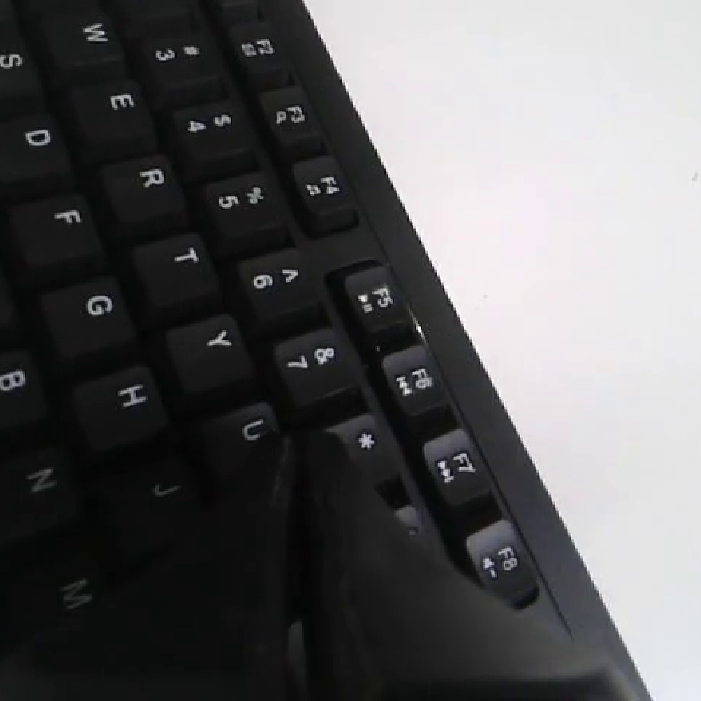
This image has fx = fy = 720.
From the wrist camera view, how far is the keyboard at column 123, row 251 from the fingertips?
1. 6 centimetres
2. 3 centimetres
1
